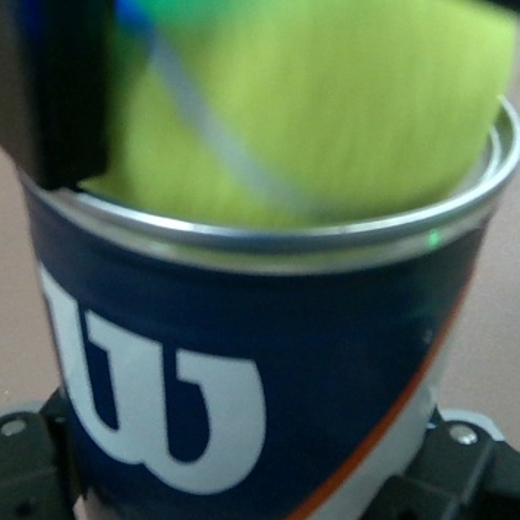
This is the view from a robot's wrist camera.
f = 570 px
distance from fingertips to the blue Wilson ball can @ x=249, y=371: 9.9 cm
